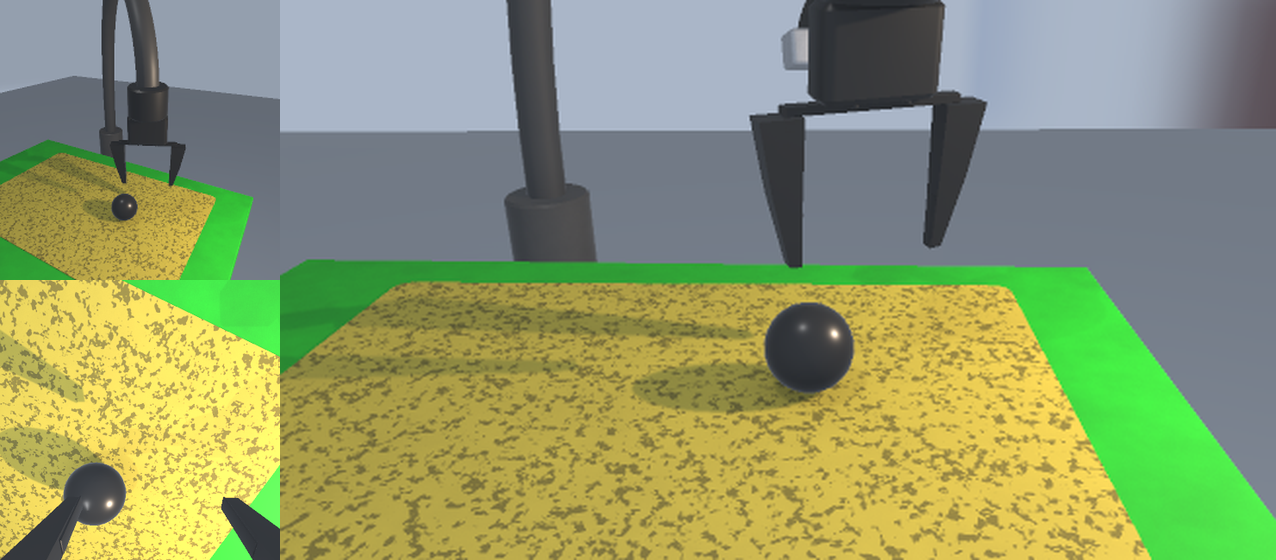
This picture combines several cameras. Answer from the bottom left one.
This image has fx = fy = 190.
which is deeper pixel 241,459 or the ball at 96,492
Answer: pixel 241,459
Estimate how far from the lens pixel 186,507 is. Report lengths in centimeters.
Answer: 20.2 centimeters
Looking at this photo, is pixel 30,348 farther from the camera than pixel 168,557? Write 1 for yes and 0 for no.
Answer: 0
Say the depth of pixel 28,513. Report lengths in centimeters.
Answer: 20.1 centimeters
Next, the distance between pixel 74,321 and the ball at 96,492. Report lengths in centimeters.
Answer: 14.1 centimeters
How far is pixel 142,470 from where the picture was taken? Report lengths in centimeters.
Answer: 19.4 centimeters
